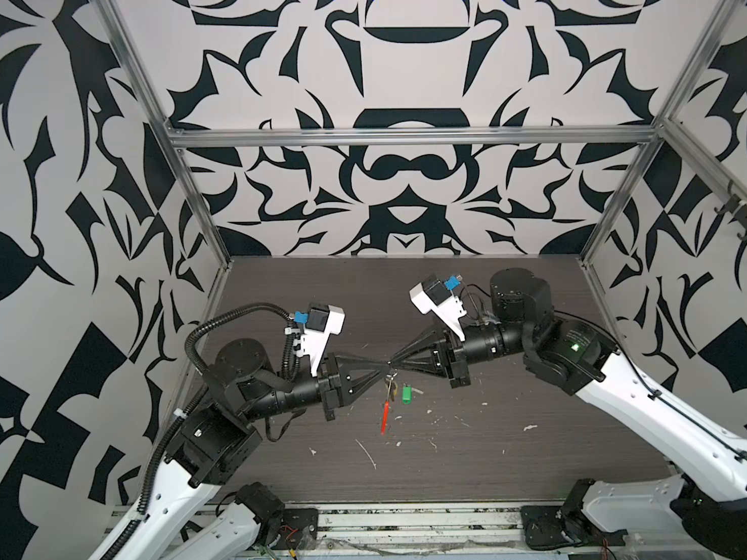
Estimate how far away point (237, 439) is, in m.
0.46
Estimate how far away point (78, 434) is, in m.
0.71
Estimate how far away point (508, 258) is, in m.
1.25
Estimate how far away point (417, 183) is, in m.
1.08
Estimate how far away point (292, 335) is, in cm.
49.3
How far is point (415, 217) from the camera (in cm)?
116.3
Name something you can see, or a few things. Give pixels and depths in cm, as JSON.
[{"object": "aluminium front rail", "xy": [383, 525], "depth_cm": 76.1}]
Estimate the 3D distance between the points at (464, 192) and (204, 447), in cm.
91.8
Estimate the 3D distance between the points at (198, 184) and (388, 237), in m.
0.56
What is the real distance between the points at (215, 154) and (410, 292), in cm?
78.6
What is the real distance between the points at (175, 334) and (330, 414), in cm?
71.4
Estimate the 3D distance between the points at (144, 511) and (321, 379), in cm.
23.2
